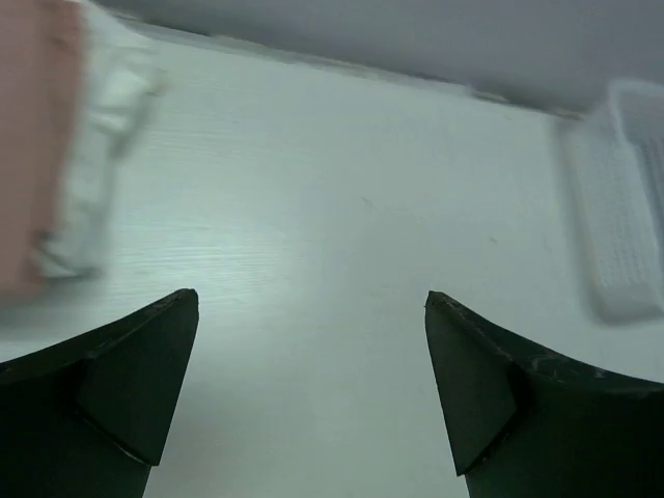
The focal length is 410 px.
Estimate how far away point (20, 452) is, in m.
0.065
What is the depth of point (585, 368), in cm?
7.7
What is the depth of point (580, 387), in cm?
6.2
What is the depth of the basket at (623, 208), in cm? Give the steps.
True size: about 36.6 cm
Opposite edges: (611, 83), (611, 322)
Apparent size = 322 - 83 = 239 px
Depth = focal length * true size / apparent size = 410 * 36.6 / 239 = 62.8 cm
